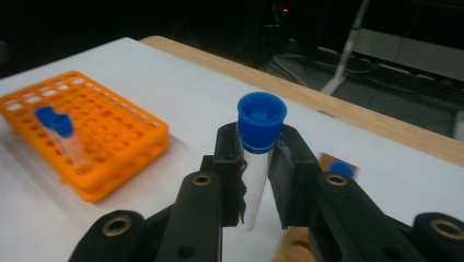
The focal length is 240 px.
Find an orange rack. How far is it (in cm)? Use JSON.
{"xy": [123, 134], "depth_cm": 29.5}
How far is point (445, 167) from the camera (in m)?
0.332
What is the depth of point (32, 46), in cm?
93.5
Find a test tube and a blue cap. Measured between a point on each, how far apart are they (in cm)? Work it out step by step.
Test tube: pixel (68, 139), depth ≈ 22.0 cm
Blue cap: pixel (262, 106), depth ≈ 7.6 cm
Difference across the image ≈ 16.3 cm
Depth difference = 22.0 - 7.6 = 14.4 cm
Straight-line distance = sqrt(difference across the image^2 + depth difference^2) = sqrt(16.3^2 + 14.4^2) = 21.7 cm
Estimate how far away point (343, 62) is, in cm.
158.4
